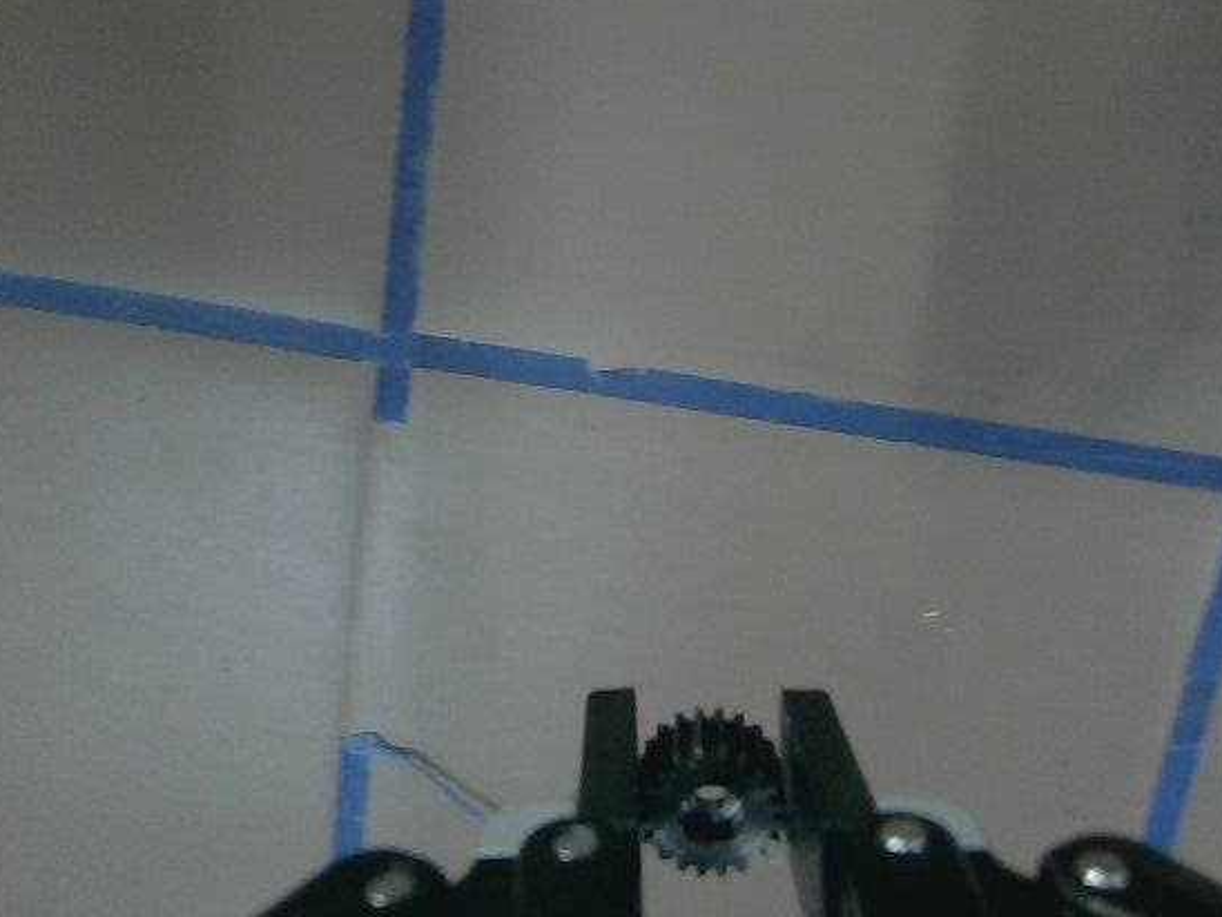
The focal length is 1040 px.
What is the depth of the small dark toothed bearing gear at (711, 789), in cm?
14.2
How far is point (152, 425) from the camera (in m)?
0.306
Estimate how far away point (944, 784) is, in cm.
31.8
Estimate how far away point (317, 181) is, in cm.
28.8
